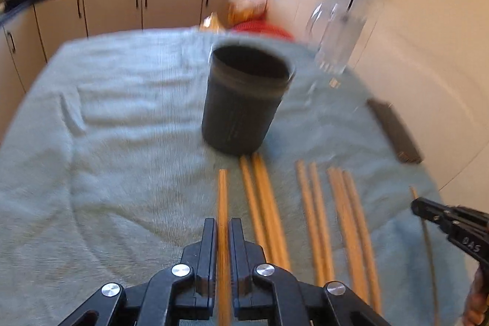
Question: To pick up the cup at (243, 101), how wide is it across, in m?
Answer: 0.069 m, roughly.

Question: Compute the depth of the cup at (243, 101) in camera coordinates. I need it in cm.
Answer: About 19.1 cm.

